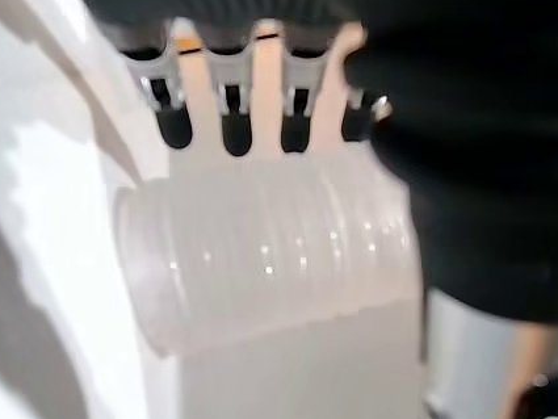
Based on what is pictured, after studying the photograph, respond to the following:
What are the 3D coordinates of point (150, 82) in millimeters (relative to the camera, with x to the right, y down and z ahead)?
(-48, -47, 164)

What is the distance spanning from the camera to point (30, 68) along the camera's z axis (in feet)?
0.55

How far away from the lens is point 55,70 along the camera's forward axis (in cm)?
19.2

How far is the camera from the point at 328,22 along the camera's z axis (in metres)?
0.09

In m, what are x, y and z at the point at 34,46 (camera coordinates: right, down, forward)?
(-0.097, -0.064, 0.177)

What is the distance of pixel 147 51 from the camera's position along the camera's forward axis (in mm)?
141

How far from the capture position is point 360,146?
0.643 feet

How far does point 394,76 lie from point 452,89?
0.01 meters

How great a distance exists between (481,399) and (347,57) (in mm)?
70

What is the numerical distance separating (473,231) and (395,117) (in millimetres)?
22

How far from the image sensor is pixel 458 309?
6.6 cm

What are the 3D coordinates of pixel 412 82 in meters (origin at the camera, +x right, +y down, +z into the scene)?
(0.020, -0.018, 0.064)

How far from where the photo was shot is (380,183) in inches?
7.21

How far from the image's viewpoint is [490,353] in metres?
0.07

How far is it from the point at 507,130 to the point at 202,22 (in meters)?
0.08

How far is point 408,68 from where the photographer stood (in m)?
0.06
